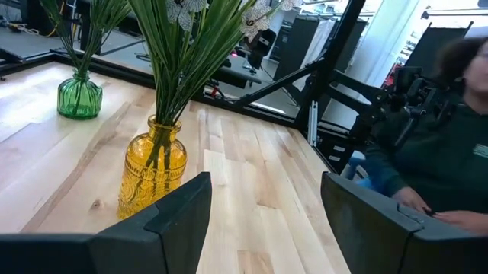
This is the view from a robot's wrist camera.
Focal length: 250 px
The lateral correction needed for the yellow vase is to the left.
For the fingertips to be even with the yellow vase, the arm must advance 0.130 meters.
